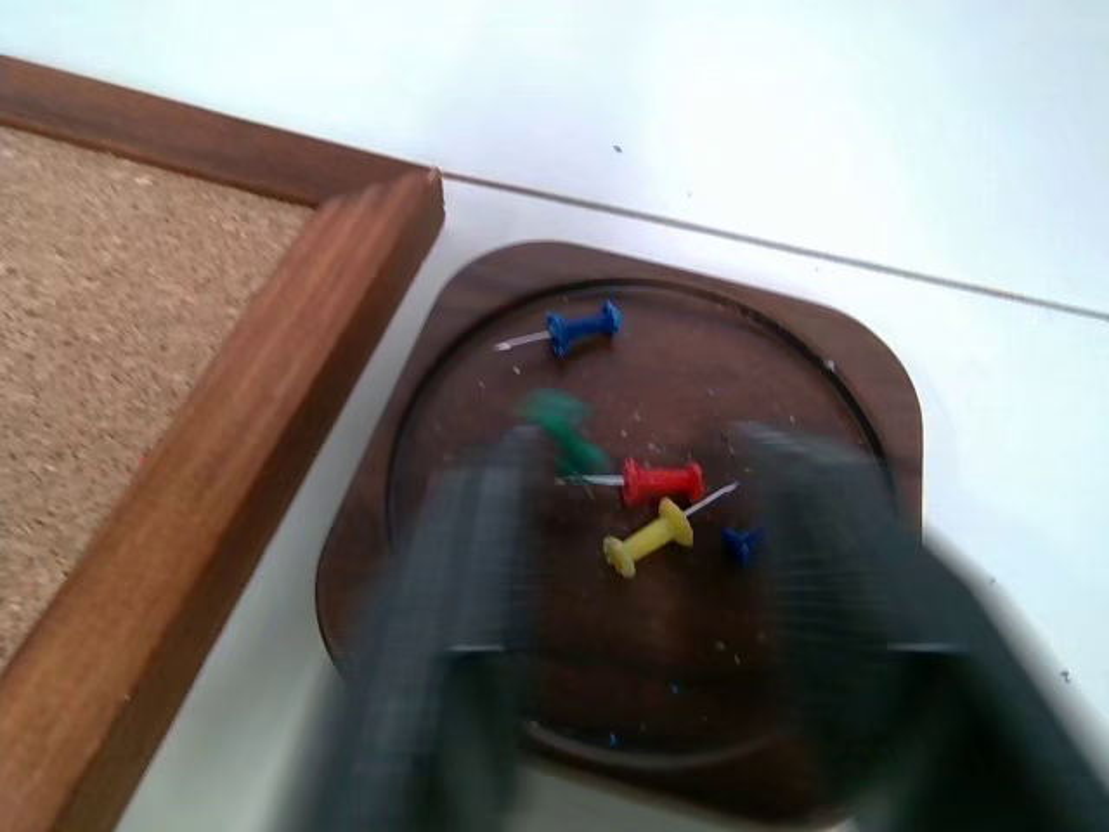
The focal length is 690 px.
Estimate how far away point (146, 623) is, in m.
0.096
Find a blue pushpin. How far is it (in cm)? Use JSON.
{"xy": [560, 333], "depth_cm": 13.3}
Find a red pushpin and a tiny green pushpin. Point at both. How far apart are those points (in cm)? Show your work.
Red pushpin: pixel (642, 486), depth ≈ 12.1 cm
Tiny green pushpin: pixel (557, 411), depth ≈ 12.8 cm
Difference in the image plane ≈ 2.0 cm
Depth difference = 12.8 - 12.1 = 0.7 cm
Total distance = sqrt(difference in the image plane^2 + depth difference^2) = sqrt(2.0^2 + 0.7^2) = 2.1 cm
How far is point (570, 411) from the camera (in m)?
0.128
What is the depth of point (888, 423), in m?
0.129
